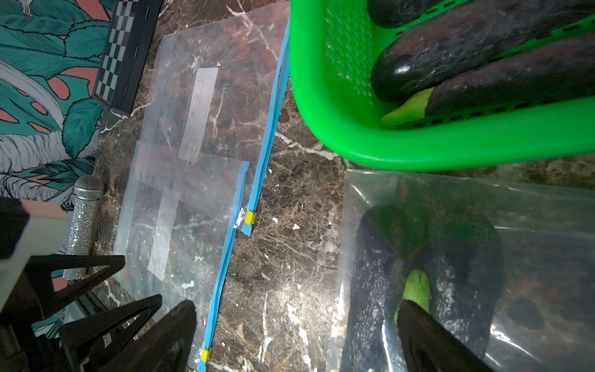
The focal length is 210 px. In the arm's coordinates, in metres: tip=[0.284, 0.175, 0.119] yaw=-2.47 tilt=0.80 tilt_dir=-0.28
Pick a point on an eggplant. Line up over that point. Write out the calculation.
Eggplant: pixel (457, 40)
Where the gripper would land: (358, 270)
Gap right in the picture: about 0.079 m
Gap up in the picture: about 0.141 m
Picture right, in the arm's axes = (cos(yaw), sin(yaw)) = (cos(-2.47), sin(-2.47)) = (-0.783, -0.622)
Picture up, in the arm's axes = (-sin(yaw), cos(yaw)) = (0.622, -0.783)
Move = gap right * picture right + gap up * picture up = 0.079 * (-0.783, -0.622) + 0.141 * (0.622, -0.783) = (0.026, -0.160) m
New position = tip + move = (0.284, 0.175) + (0.026, -0.160) = (0.310, 0.015) m
Length of the move = sqrt(0.026^2 + (-0.160)^2) = 0.162 m
Lined up already (within 0.02 m)? 0.162 >= 0.02, so no
